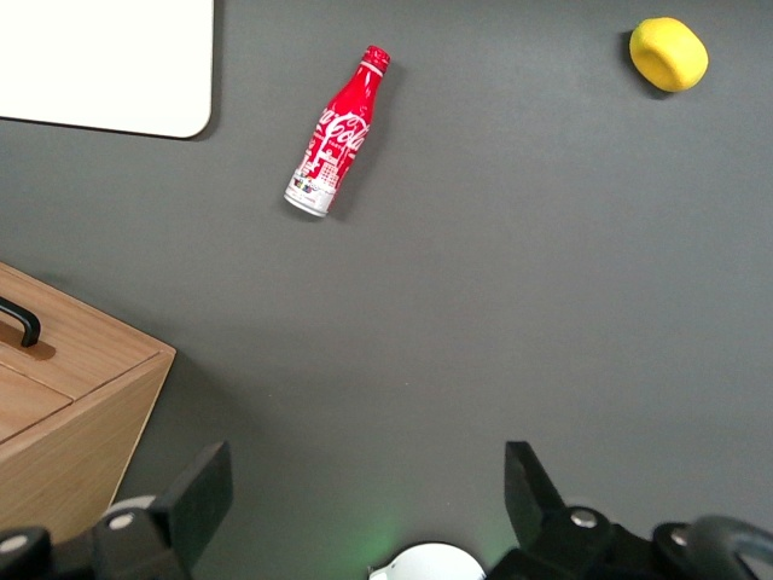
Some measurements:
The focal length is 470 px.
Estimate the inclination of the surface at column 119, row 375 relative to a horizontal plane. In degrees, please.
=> 87
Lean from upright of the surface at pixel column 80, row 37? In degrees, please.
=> 90
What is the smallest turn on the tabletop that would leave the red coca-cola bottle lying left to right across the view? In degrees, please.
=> 62
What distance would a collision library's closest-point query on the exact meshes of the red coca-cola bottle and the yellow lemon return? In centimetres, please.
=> 25.1
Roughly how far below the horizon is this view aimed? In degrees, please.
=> 78
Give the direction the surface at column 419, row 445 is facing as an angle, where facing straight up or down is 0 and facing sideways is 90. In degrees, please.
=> 0
